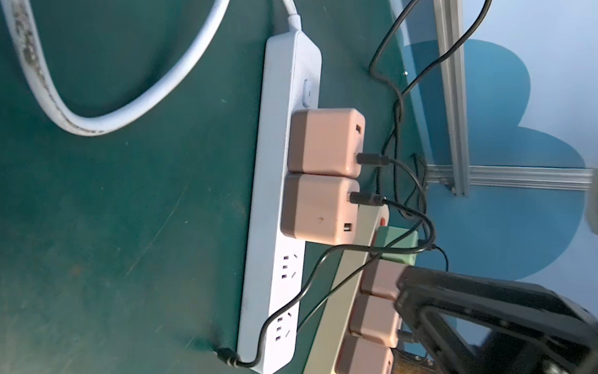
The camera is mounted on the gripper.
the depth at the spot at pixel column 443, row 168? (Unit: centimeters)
87.0 centimeters.
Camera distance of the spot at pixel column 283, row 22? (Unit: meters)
0.260 meters.
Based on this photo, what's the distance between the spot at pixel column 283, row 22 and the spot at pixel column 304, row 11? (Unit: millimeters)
39 millimeters.
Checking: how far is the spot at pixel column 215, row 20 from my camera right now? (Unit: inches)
6.9 inches.
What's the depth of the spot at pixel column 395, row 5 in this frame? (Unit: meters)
0.521 meters.
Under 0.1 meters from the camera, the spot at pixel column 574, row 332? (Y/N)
N.
